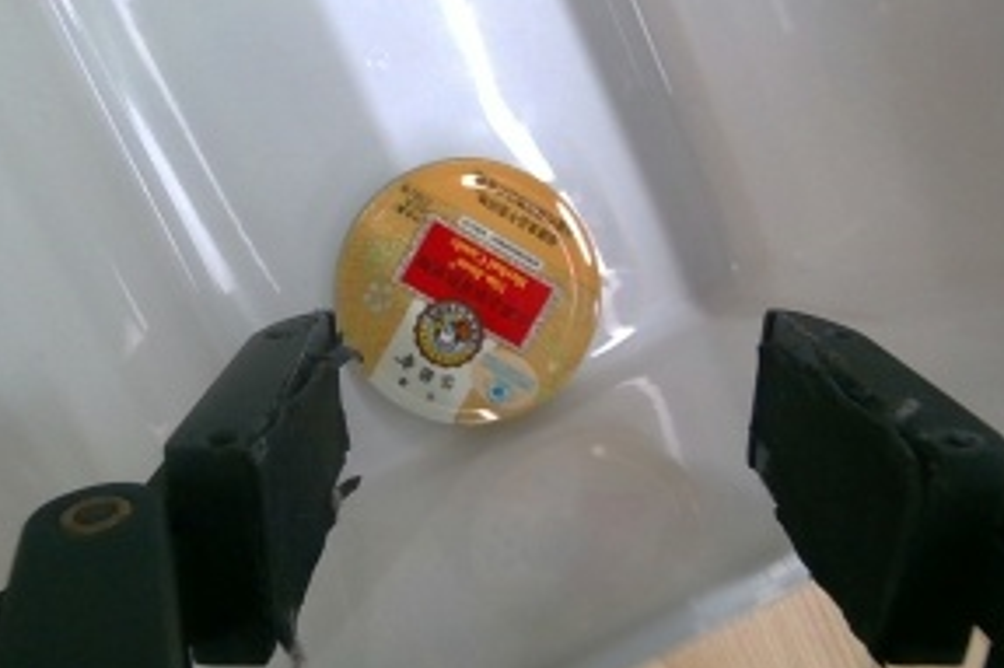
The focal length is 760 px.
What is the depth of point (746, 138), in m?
0.223
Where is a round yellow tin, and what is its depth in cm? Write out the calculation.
Pixel: (467, 274)
Endpoints: (337, 290), (599, 290)
Apparent size = 599 - 337 = 262 px
Actual size ≈ 7.2 cm
Distance = focal length * actual size / apparent size = 760 * 7.2 / 262 = 20.9 cm
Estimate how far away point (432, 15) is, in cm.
21.3
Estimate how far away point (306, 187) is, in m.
0.214
